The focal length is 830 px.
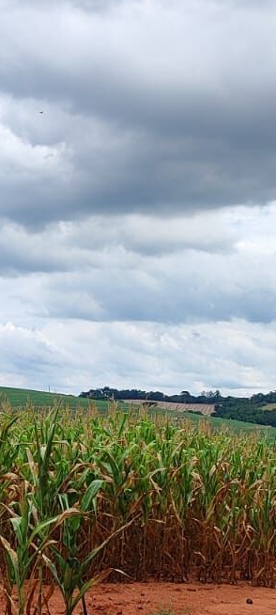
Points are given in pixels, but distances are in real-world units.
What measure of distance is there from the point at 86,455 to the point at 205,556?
2016mm

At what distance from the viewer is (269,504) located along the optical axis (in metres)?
10.4

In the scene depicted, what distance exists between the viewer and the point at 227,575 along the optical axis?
32.0 feet

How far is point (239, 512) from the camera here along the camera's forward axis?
9.93 meters

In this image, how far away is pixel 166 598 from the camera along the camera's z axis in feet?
26.7

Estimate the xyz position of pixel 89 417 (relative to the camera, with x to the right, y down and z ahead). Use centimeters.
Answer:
(-68, 157, 1151)

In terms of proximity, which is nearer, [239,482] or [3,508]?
[3,508]

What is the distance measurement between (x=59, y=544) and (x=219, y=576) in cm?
460

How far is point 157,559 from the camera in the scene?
931 cm

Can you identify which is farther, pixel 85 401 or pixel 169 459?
pixel 85 401

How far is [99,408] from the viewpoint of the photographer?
13.4 m

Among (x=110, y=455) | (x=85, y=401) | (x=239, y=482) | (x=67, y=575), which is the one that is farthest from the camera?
(x=85, y=401)

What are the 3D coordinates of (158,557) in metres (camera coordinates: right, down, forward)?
(0.23, 2.91, 9.30)

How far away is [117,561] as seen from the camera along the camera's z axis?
9.03 m

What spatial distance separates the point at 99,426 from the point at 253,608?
405cm

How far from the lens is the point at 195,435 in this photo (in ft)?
41.9

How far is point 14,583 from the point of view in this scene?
5135 mm

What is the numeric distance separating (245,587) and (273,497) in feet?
5.18

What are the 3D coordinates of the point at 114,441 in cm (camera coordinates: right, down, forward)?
(-30, 169, 1019)

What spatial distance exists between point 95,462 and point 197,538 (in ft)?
9.66

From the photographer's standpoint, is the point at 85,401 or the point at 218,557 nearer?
the point at 218,557

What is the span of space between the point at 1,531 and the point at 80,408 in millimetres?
4841

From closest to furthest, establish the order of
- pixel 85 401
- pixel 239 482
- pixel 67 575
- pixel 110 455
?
pixel 67 575, pixel 110 455, pixel 239 482, pixel 85 401
